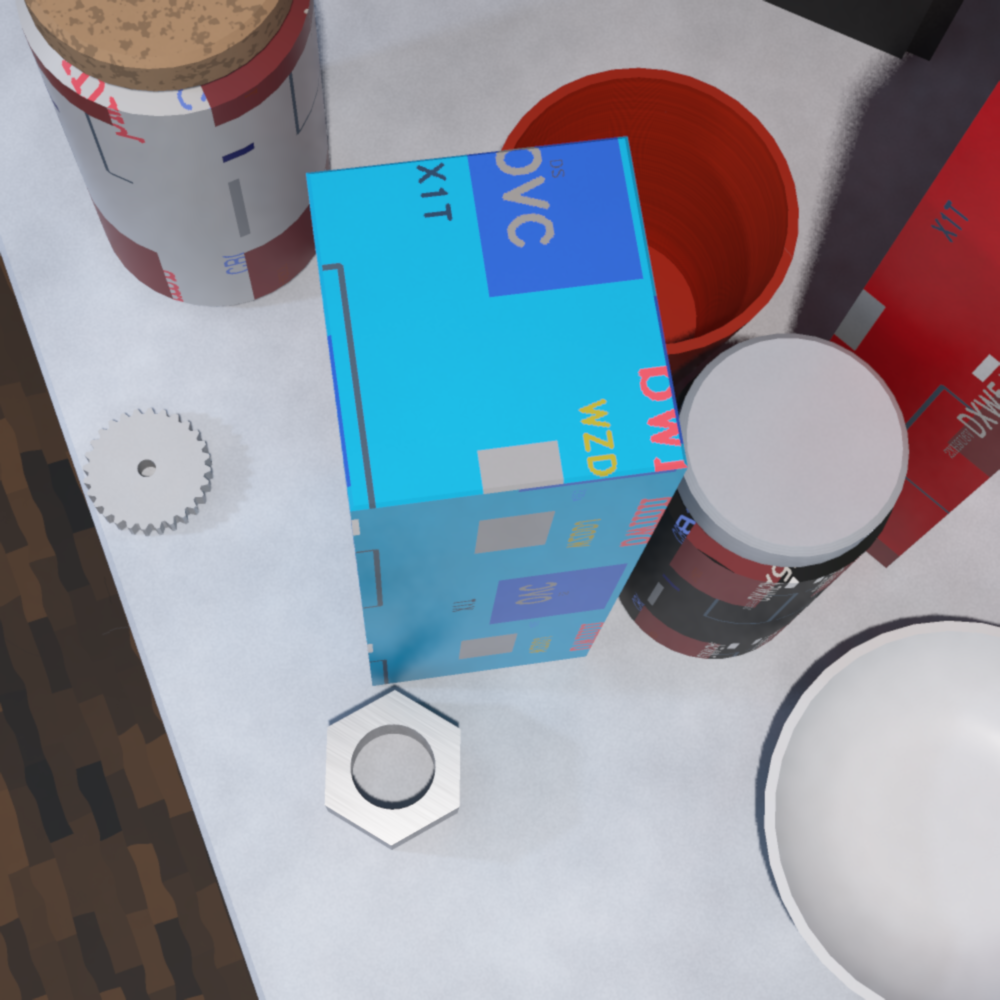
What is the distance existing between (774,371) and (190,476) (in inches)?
7.81

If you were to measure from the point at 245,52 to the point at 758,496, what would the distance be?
0.16 meters

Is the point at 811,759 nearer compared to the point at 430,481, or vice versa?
the point at 430,481

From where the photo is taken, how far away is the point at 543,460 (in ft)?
1.12

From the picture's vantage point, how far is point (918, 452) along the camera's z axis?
47.2cm

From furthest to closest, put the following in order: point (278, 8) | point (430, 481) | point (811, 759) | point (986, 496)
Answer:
point (986, 496)
point (811, 759)
point (278, 8)
point (430, 481)

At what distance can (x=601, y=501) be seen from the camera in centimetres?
35.8

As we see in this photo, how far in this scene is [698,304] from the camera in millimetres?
566

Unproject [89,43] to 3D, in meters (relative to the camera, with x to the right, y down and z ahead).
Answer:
(-0.097, -0.108, 0.419)

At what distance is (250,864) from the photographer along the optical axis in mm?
520

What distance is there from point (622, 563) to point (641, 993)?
0.16 metres

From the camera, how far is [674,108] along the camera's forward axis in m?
0.51

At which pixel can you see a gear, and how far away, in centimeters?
(141, 452), 54.3 centimeters

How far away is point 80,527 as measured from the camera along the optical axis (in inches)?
53.33

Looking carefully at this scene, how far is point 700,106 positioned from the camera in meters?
0.51

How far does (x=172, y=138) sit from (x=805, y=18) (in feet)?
0.83

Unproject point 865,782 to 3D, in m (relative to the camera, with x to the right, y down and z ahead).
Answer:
(0.110, 0.085, 0.532)

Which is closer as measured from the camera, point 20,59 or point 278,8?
point 278,8

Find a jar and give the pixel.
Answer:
(768, 493)
